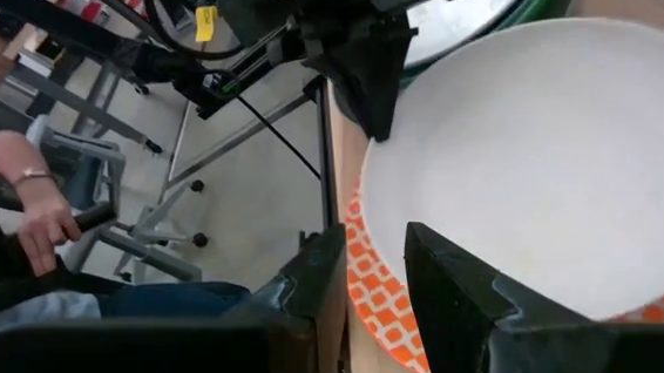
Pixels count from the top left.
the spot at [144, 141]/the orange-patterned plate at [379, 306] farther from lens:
spot at [144, 141]
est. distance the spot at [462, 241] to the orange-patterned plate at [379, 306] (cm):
7.0
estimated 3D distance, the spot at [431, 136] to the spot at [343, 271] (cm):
21.5
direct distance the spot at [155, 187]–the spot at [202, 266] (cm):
98.1
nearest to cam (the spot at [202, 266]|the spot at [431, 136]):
spot at [431, 136]
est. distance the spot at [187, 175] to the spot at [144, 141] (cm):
51.0
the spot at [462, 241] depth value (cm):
24.5
